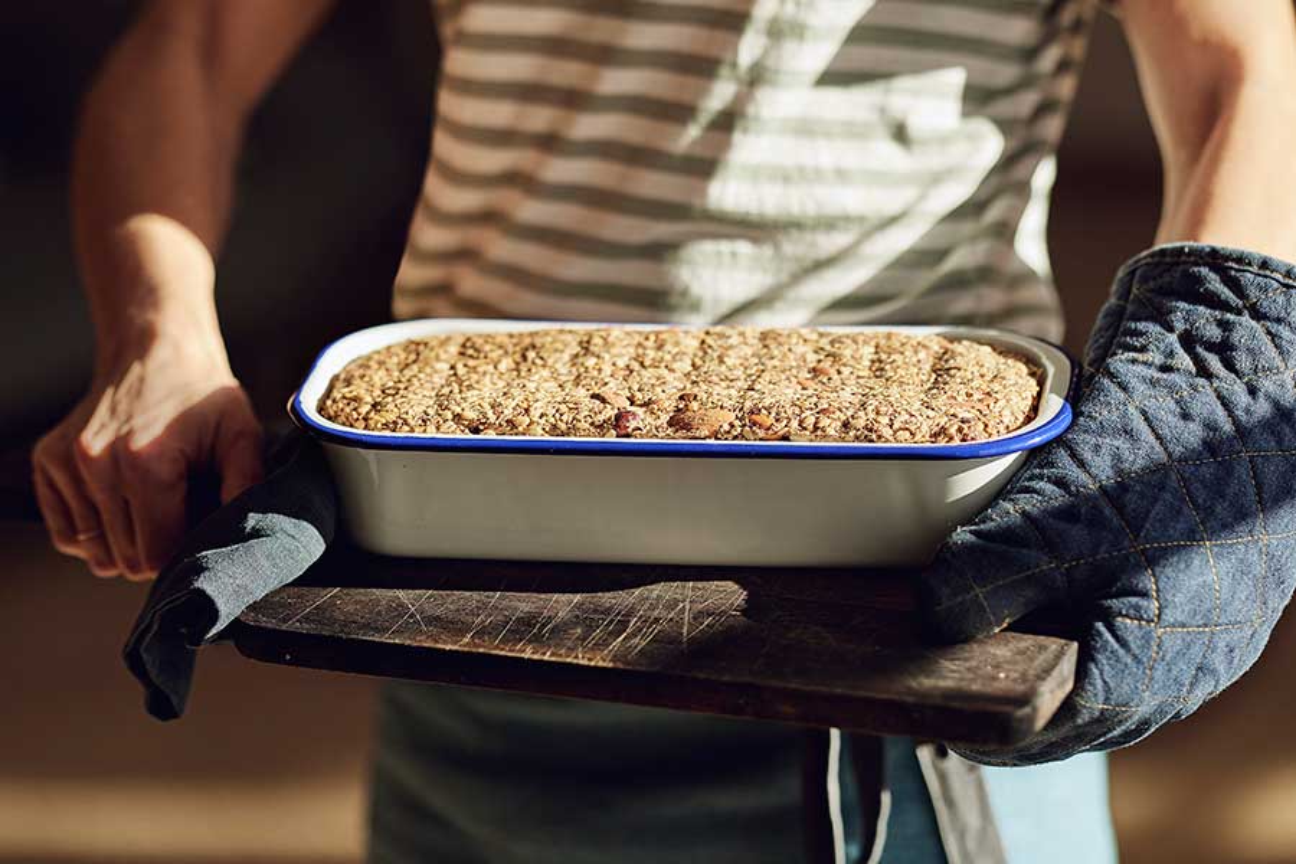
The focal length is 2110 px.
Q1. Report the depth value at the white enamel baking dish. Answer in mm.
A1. It's about 834 millimetres away.

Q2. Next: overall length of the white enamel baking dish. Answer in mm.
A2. I make the white enamel baking dish about 285 millimetres.

